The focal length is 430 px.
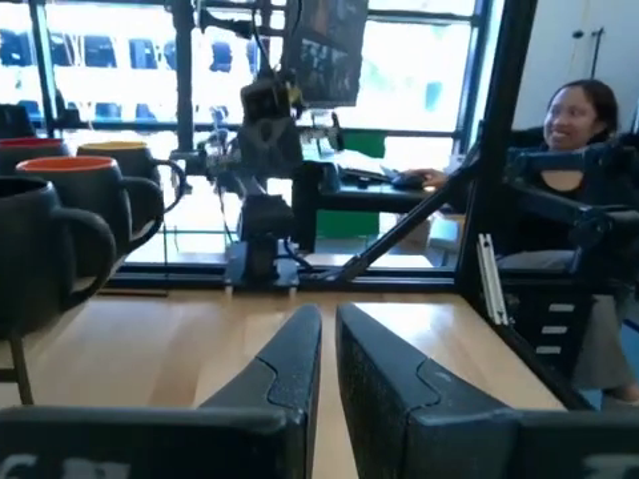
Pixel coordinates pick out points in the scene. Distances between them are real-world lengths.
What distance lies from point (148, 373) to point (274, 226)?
0.300m

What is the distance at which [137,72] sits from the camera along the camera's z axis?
122.66 inches

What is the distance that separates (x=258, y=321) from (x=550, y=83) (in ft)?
9.796

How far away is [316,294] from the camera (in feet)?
2.431

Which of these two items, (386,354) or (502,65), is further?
(502,65)

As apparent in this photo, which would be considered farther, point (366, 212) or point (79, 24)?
point (79, 24)

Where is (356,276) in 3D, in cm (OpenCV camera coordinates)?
(6.2, 6.4, 75.9)

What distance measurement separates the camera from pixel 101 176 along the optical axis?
1.251ft

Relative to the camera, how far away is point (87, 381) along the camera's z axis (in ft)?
1.570

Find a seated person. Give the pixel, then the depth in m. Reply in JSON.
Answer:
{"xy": [581, 127], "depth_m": 1.418}

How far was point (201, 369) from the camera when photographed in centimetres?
51.9

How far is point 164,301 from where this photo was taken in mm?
675

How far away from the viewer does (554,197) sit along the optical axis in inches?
37.19

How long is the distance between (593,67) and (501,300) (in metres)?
2.867

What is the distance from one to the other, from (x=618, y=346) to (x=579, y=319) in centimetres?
41.9

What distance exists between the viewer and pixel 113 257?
31.1cm

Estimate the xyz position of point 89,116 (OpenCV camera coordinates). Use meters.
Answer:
(-1.735, -0.931, 3.119)

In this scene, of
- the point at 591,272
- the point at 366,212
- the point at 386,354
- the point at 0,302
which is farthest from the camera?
the point at 366,212
